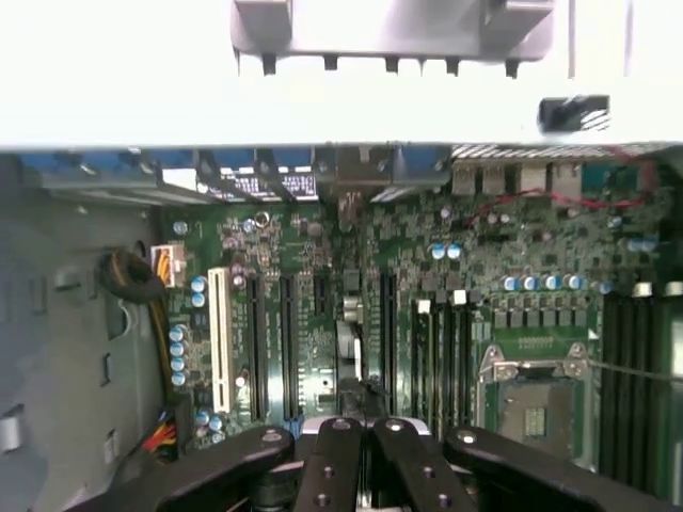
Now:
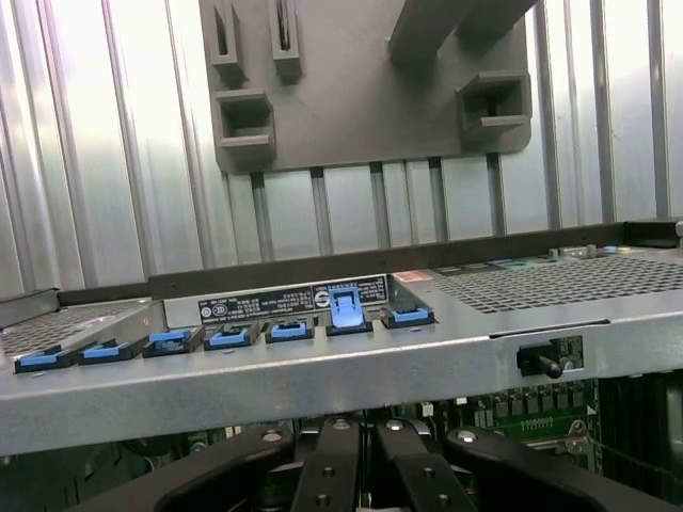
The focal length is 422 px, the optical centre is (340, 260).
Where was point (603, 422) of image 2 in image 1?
[604, 348]
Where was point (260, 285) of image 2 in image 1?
hidden
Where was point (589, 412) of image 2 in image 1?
[591, 336]
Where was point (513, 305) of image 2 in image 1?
hidden
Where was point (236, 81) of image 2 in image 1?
out of view
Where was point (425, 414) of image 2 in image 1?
[420, 311]
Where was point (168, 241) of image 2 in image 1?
hidden
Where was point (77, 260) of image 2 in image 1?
hidden
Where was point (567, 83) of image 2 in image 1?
out of view
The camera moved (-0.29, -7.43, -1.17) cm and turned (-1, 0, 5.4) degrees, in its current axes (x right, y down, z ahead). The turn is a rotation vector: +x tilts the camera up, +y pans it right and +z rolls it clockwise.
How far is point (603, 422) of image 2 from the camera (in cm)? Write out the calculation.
In image 1: (604, 348)
Lens distortion: small
Without the rotation = (604, 348) rotated by (1, 0, -5.4) degrees = (610, 315)
Parallax in y = 315 − 422 = -107 px
Pixels from centre = 315 − 260 = 55 px
Depth = (focal length × move down − pixels from centre × move ahead) ÷ parallax = (422 × (-7.43) − 55 × (-1.17)) ÷ (-107) = (-3135.46 − (-64.35)) ÷ (-107) = -3071.11 ÷ (-107) = 28.7 cm
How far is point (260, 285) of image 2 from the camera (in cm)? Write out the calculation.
In image 1: hidden, so can't triangulate
Depth by eye ≈ 26.8 cm
